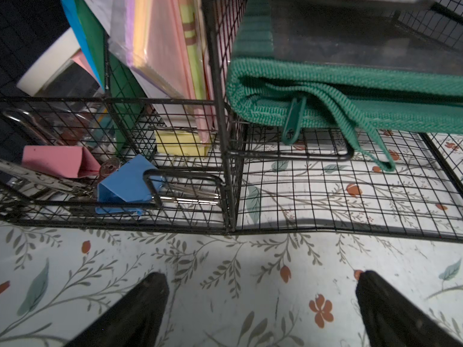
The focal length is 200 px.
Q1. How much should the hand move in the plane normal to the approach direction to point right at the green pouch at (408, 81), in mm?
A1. Right by 68 millimetres and up by 79 millimetres

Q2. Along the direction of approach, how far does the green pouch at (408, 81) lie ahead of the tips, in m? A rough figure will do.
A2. 0.04 metres

